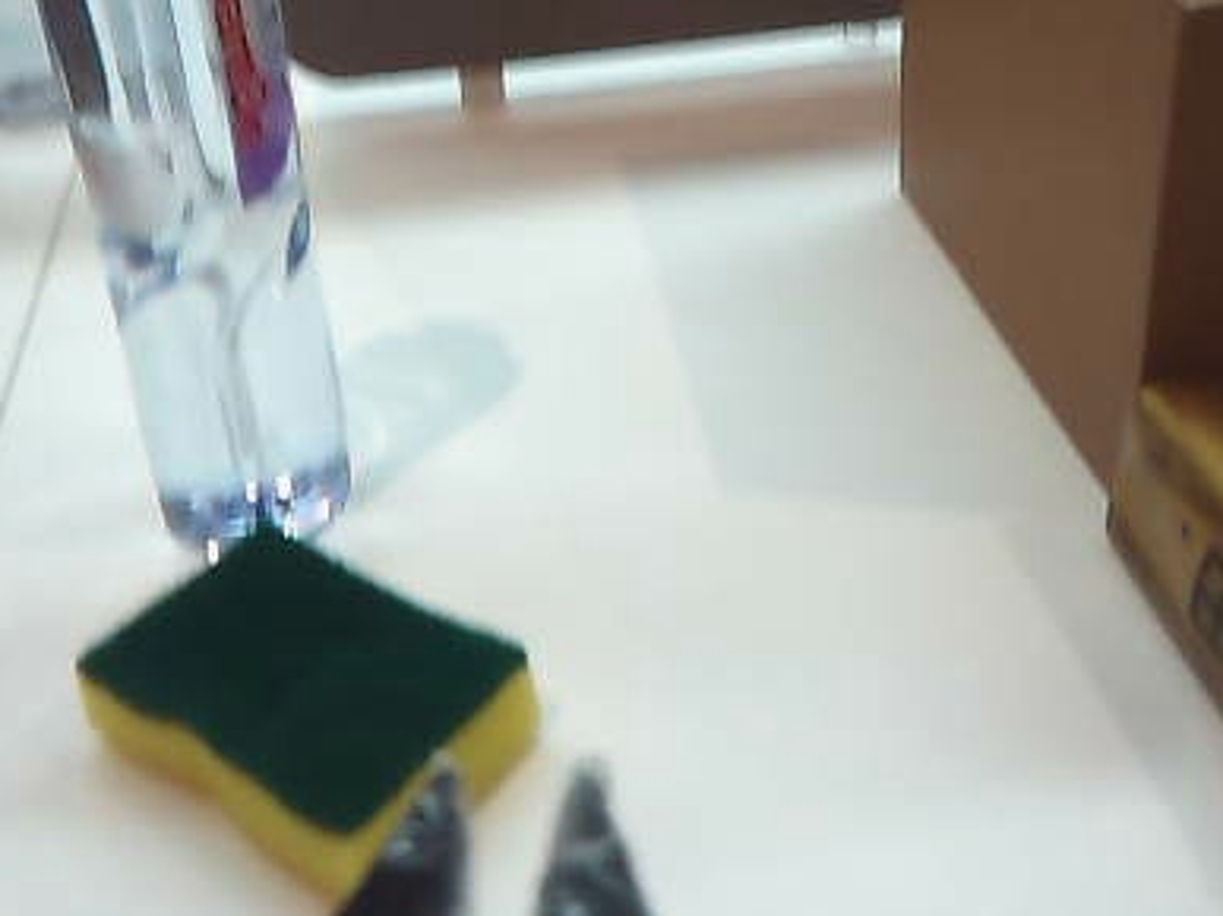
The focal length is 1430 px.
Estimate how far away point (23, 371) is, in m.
0.56
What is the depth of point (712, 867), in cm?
35.7
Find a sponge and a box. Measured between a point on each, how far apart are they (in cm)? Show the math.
Sponge: pixel (292, 690), depth ≈ 37.2 cm
Box: pixel (1189, 67), depth ≈ 38.4 cm
Difference across the image ≈ 28.7 cm
Depth difference = 38.4 − 37.2 = 1.2 cm
Straight-line distance = √(difference across the image² + depth difference²) = √(28.7² + 1.2²) = 28.7 cm
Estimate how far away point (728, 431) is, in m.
0.51
